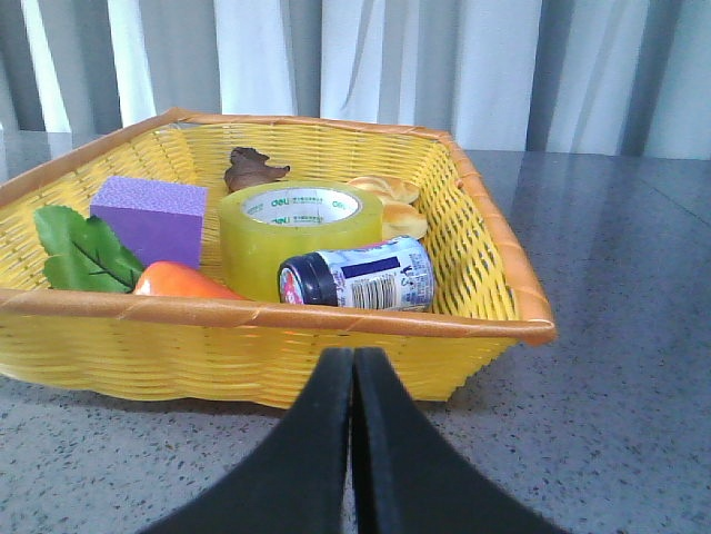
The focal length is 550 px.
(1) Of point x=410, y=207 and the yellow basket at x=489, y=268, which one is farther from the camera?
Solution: Point x=410, y=207.
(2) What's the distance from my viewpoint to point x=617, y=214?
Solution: Somewhere near 54.3 centimetres.
